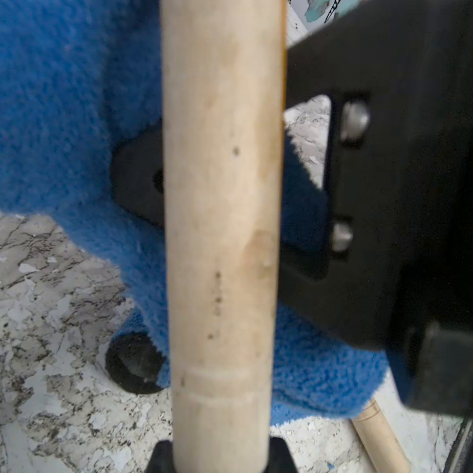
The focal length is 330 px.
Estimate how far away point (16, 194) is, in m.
0.074
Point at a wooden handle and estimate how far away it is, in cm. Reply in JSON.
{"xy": [221, 7], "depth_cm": 4.8}
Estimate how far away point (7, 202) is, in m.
0.075
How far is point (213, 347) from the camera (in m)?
0.061
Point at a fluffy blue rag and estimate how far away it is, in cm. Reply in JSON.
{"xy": [48, 80], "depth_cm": 6.6}
